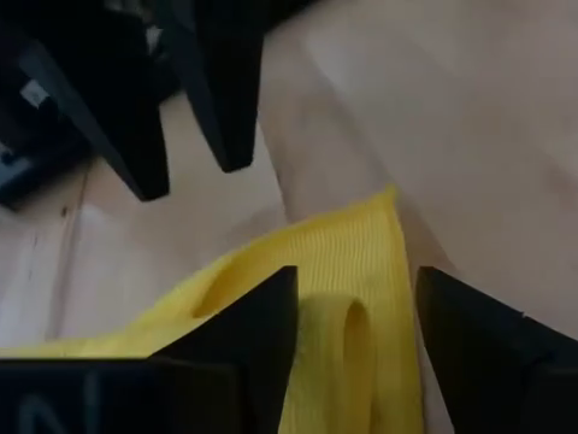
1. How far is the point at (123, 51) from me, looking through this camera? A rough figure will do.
About 150 millimetres.
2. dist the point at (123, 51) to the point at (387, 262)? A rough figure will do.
About 122 millimetres.
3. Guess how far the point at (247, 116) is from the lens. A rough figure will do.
About 121 millimetres.
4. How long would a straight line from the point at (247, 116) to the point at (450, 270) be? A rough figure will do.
About 79 millimetres.
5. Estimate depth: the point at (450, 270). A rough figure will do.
About 117 millimetres.
